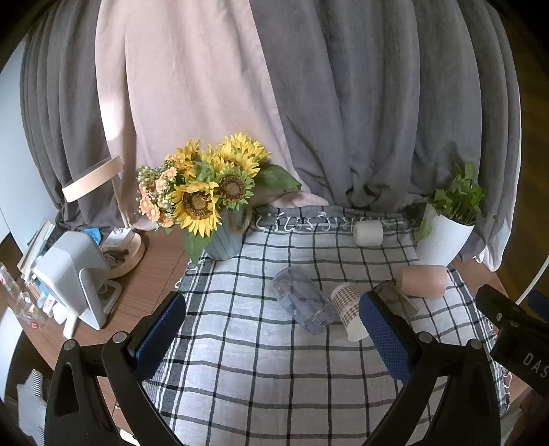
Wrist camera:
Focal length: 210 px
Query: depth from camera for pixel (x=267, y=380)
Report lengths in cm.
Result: 28 centimeters
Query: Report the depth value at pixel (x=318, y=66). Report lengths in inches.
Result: 12 inches
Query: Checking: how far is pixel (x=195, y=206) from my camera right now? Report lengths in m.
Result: 0.34 meters
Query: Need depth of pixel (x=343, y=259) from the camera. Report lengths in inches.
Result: 19 inches
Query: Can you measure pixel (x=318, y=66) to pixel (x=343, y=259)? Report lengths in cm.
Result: 44 centimeters
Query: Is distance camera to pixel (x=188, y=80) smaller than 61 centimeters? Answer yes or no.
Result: yes
